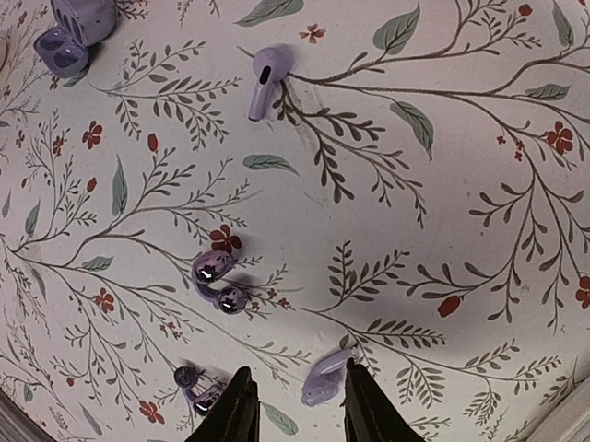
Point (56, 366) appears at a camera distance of 0.169 metres.
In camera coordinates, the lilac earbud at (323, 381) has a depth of 0.127 metres.
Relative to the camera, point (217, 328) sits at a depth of 0.140 metres.
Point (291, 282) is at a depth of 0.132 metres.
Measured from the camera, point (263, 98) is 0.122 metres away.
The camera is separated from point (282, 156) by 0.131 metres.
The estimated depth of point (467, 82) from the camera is 0.114 metres.
